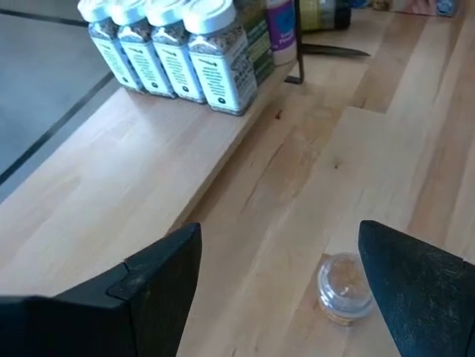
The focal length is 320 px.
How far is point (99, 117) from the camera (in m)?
0.386
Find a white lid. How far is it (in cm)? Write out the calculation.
Position in the image: (209, 16)
Edges: (184, 16), (236, 16)
Size in the image = 236 - 184 = 52 px
Real size ~ 4.3 cm
Distance = focal length * real size / size in the image = 320 * 4.3 / 52 = 26.5 cm
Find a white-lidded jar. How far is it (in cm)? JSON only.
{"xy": [94, 14], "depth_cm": 31.5}
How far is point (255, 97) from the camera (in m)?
0.347
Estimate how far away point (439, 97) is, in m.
0.353
